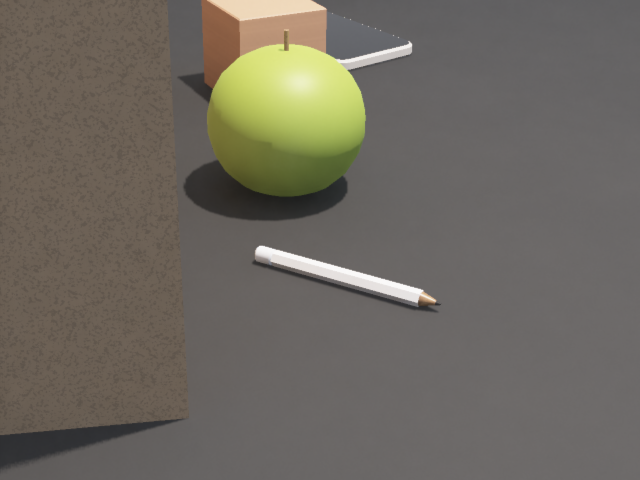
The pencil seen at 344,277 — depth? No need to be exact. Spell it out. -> four hundred fifty-six millimetres
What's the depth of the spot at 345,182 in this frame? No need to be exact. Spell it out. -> five hundred fifty-five millimetres
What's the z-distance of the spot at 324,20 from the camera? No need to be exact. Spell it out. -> six hundred forty-one millimetres
